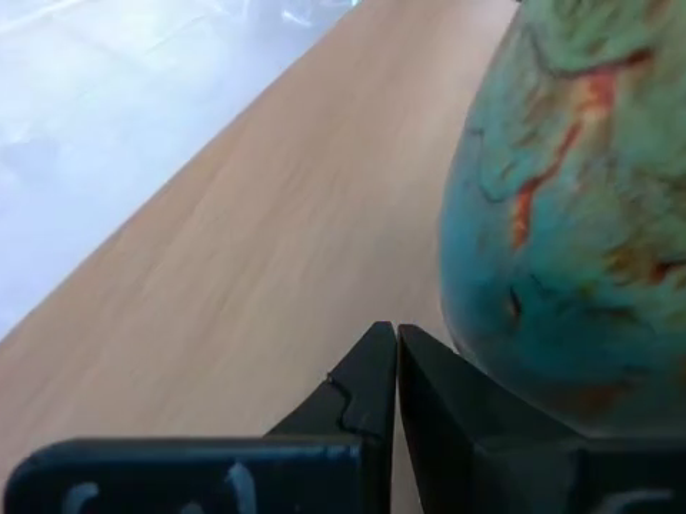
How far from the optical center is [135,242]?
11.6 centimetres

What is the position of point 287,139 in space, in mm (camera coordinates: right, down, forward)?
(-18, -38, 150)

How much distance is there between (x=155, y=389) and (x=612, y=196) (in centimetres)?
9.3

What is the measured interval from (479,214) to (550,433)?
1.42 inches

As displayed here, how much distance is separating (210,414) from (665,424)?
8.5 cm

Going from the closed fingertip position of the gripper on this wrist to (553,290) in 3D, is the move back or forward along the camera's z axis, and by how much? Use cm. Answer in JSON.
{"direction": "back", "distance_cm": 3.8}

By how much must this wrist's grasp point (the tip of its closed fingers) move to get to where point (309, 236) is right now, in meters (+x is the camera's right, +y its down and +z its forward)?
(-0.022, -0.026, 0.024)

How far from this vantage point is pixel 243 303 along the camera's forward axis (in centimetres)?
11.7

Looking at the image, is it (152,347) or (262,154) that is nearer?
(152,347)

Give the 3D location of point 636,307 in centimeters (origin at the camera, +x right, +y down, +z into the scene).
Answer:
(4.1, 0.7, 6.3)

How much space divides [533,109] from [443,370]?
0.044 m

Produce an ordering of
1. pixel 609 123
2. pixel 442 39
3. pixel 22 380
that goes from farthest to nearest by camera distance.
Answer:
pixel 442 39 > pixel 22 380 > pixel 609 123

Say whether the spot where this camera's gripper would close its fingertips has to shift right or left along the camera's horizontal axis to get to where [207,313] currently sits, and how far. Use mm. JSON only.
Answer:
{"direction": "left", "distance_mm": 45}

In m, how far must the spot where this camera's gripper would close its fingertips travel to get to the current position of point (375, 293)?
0.023

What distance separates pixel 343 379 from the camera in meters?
0.075

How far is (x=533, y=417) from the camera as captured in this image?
6.2 centimetres

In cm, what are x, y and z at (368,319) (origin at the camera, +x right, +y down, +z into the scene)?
(0.7, 1.7, 12.5)

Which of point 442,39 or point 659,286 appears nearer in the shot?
point 659,286

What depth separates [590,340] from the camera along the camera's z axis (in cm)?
7.0

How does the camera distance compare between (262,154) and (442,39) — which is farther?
(442,39)

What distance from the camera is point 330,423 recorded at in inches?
2.40

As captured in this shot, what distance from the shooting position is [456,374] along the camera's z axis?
0.250 feet

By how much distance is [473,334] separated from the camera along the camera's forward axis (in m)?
0.087

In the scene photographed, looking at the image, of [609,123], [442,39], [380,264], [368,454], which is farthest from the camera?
[442,39]

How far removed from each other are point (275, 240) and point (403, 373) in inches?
2.20

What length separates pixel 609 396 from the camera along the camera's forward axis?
0.072 metres
